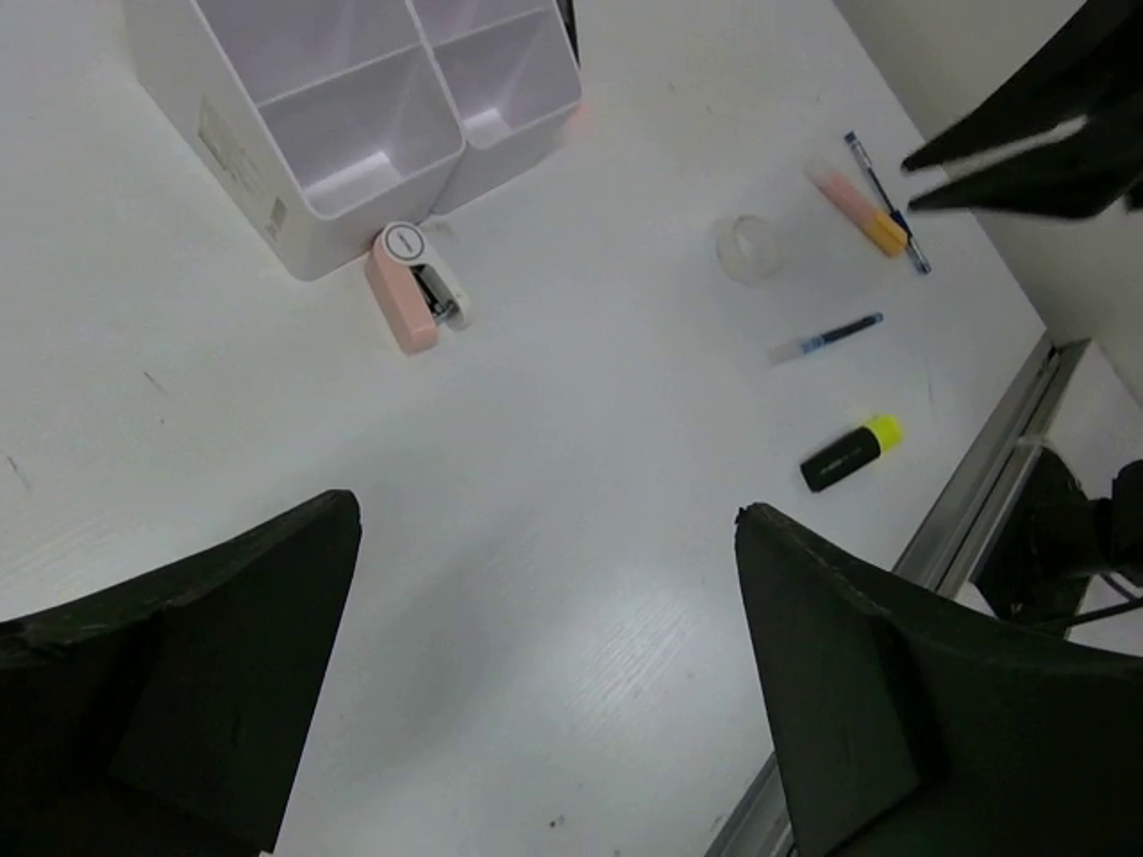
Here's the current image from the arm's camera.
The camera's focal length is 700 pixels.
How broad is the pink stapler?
0.042 m

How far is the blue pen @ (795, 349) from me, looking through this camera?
0.543 m

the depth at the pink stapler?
0.378 m

